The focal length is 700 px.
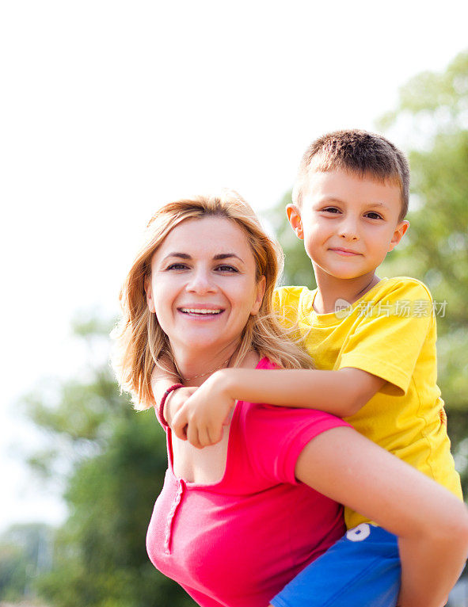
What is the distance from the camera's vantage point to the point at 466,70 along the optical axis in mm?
15728

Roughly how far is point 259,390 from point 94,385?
1970 cm

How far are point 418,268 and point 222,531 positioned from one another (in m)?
14.6

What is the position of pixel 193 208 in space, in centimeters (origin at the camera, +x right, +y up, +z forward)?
(-12, 28, 211)

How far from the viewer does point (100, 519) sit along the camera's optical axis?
51.0 feet

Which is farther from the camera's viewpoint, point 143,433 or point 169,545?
point 143,433

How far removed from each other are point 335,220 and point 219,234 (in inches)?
15.0

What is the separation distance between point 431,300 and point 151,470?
14.3 meters

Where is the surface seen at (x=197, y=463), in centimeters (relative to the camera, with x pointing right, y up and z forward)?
(-10, -46, 200)

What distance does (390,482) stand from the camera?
156 cm

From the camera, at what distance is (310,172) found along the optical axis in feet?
7.55

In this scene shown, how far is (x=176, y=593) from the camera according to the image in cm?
1520

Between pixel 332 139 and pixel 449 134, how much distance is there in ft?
48.1

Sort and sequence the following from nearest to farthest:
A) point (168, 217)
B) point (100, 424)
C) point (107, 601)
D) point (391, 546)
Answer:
point (391, 546), point (168, 217), point (107, 601), point (100, 424)

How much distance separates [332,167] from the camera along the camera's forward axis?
2.20 metres

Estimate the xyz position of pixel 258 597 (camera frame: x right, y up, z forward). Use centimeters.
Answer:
(7, -79, 190)

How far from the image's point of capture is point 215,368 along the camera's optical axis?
7.07ft

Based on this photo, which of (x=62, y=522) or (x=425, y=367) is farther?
(x=62, y=522)

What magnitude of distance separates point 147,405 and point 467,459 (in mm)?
14515

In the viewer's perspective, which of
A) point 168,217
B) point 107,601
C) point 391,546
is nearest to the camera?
point 391,546

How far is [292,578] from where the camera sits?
189 cm

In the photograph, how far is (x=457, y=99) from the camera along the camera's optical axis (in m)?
15.8

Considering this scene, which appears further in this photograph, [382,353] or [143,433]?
[143,433]
